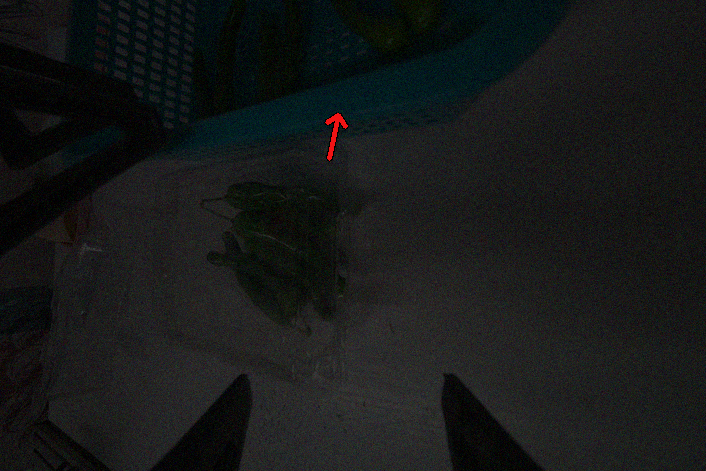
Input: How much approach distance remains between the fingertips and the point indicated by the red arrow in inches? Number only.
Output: 2.2
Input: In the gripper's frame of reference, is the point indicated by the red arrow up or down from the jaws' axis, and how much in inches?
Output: up 3.2
